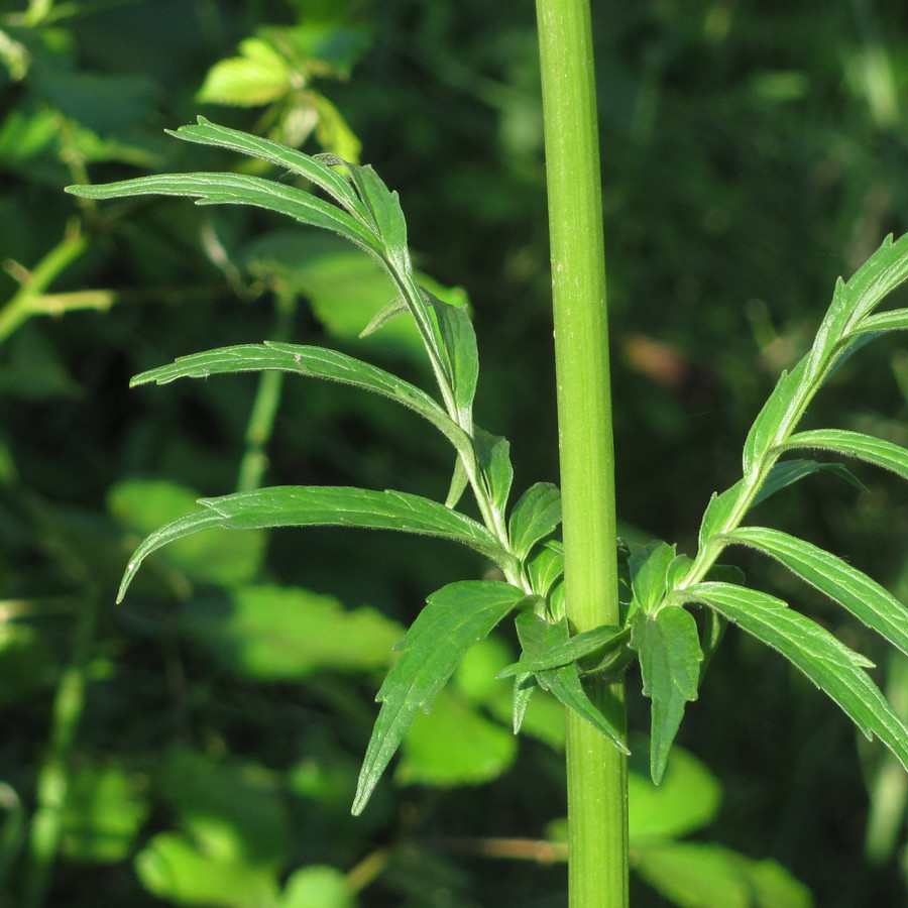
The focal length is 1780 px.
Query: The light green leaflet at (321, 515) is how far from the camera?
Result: approx. 0.273 m
